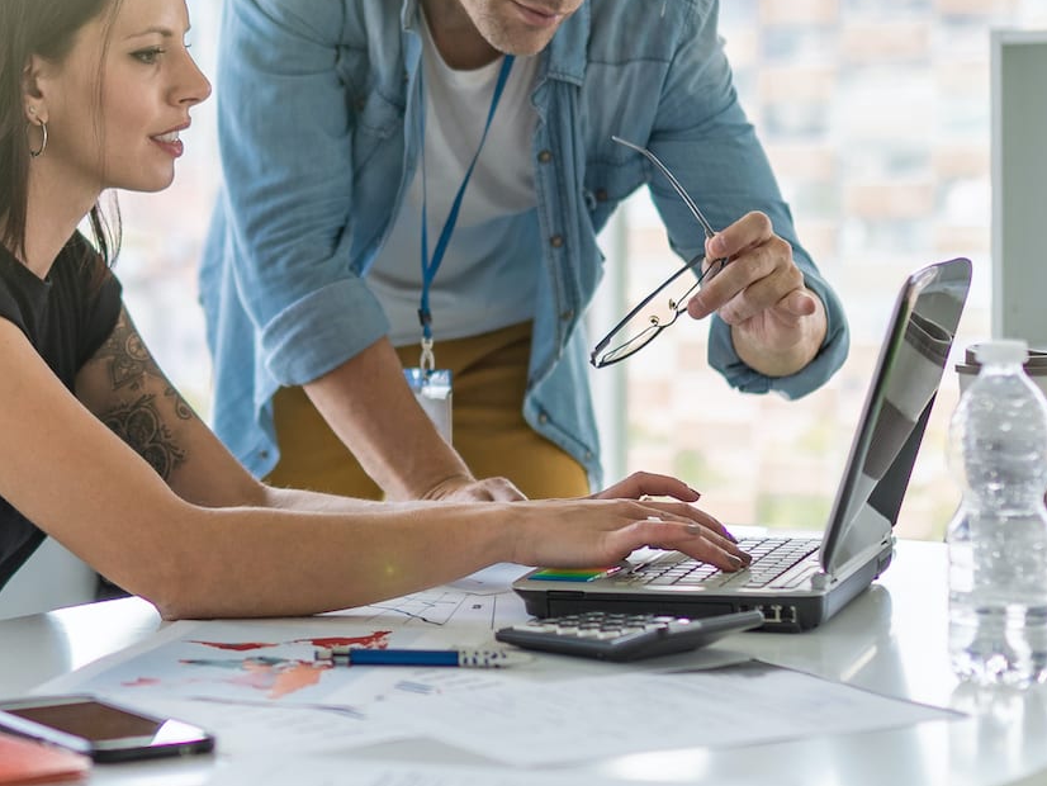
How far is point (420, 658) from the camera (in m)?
1.732
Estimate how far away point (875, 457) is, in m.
1.904
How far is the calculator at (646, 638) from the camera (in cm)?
174.6
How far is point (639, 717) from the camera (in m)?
1.526
